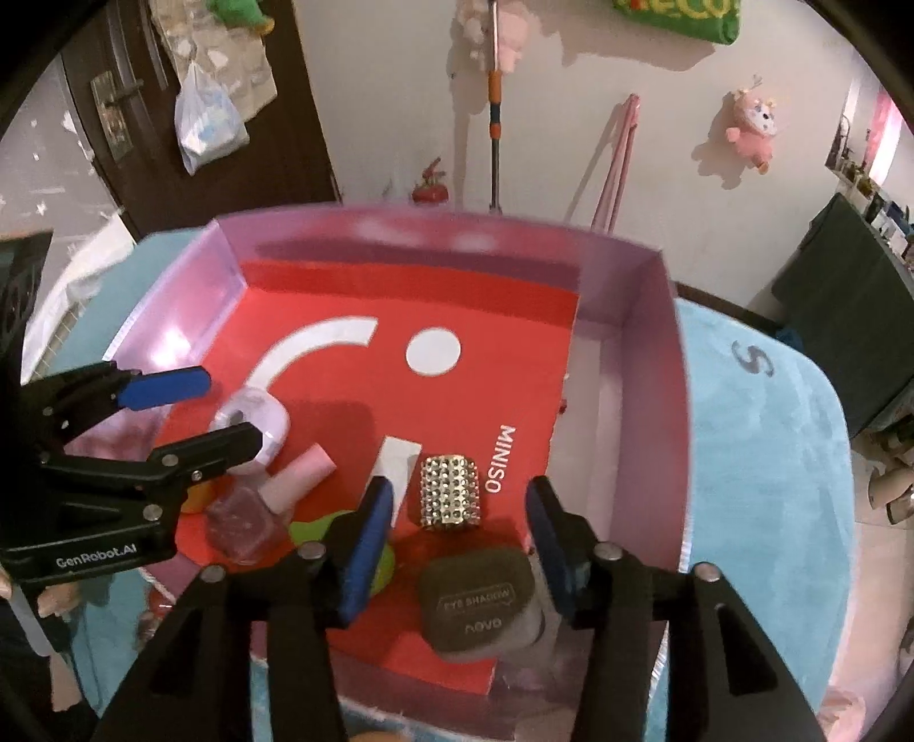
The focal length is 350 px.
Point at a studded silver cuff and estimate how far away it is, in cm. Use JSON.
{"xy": [450, 491], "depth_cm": 13.9}
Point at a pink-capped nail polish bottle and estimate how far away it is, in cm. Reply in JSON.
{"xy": [257, 508], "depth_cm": 14.2}
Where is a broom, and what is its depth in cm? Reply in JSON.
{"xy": [494, 115], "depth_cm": 70.0}
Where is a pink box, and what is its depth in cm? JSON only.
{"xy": [657, 400], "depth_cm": 13.2}
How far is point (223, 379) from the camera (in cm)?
20.6
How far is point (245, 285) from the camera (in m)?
0.25
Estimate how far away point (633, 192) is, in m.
0.88
